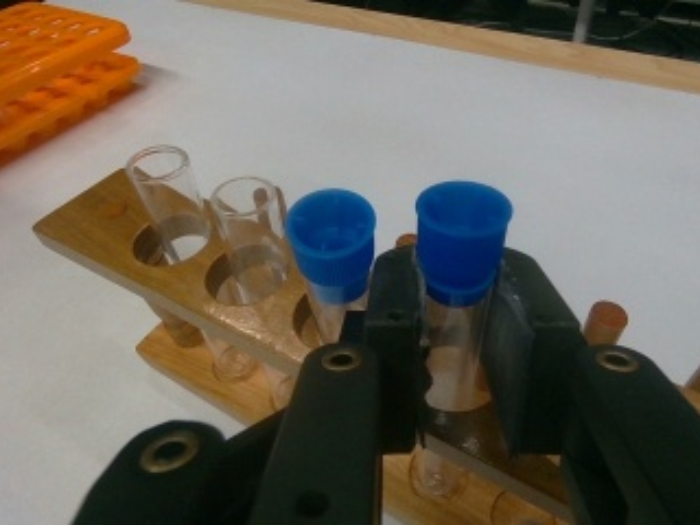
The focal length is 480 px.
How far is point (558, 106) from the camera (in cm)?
33.5
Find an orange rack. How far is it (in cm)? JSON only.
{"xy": [38, 47], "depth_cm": 33.4}
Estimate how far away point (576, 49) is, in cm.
43.6
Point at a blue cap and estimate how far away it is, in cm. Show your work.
Pixel: (464, 208)
Endpoints: (463, 182), (463, 305)
Size in the image = 305 - 182 = 123 px
Real size: about 2.0 cm
Distance = focal length * real size / size in the image = 480 * 2.0 / 123 = 7.8 cm
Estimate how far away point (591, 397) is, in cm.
6.3
